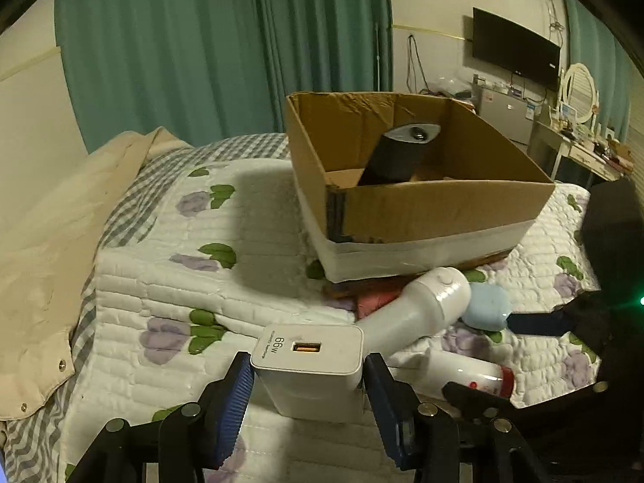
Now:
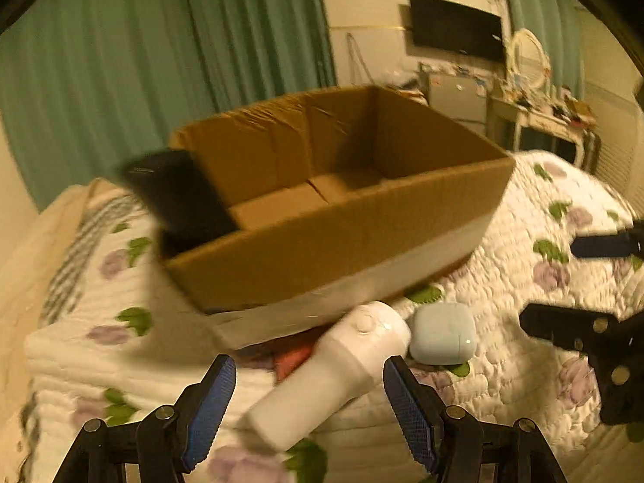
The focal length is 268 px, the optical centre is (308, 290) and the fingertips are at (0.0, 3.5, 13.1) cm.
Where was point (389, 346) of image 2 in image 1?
[458, 301]
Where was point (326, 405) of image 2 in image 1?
[411, 335]
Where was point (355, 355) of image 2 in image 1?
[438, 299]
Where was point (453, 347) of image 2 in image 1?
[493, 317]
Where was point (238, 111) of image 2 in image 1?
[342, 94]
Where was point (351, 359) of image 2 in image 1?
[435, 302]
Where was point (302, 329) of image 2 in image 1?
[393, 276]
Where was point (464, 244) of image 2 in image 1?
[508, 241]
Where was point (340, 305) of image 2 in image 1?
[426, 260]
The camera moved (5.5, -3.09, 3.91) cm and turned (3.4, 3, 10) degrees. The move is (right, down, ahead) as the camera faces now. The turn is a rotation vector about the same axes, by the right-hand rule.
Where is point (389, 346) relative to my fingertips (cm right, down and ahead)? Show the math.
Same point in image 1: (458, 301)
Lens distortion: too large to triangulate
Estimated depth ≈ 13.5 cm
Right of the camera ≈ 4.3 cm
Down from the camera ≈ 3.0 cm
Offset = (right, down, depth) − fingertips = (4.3, 3.0, 13.5) − (0.0, 3.5, 13.1) = (4.3, -0.5, 0.4) cm
Between the fingers? maybe
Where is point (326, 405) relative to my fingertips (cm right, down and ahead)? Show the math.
Same point in image 1: (411, 335)
Lens distortion: too large to triangulate
Estimated depth ≈ 13.1 cm
Right of the camera ≈ 0.9 cm
Down from the camera ≈ 6.0 cm
Offset = (right, down, depth) − fingertips = (0.9, 6.0, 13.1) − (0.0, 3.5, 13.1) = (0.9, 2.5, 0.0) cm
Between the fingers? no
